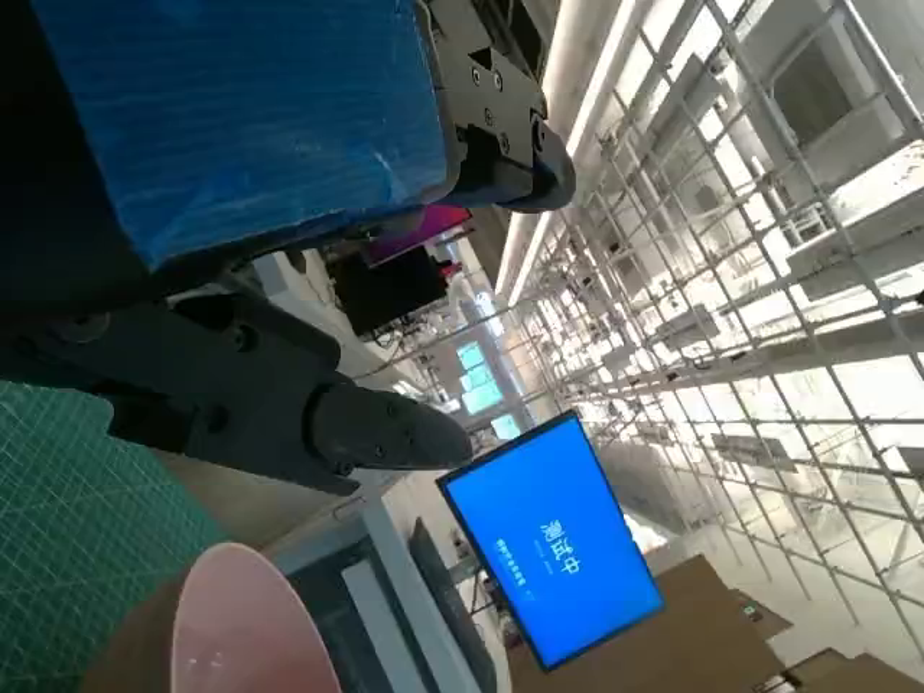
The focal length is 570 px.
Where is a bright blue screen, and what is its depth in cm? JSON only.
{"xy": [556, 555], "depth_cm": 126.5}
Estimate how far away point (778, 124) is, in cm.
278.8
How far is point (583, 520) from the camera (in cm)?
127.1
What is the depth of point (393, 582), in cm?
108.2
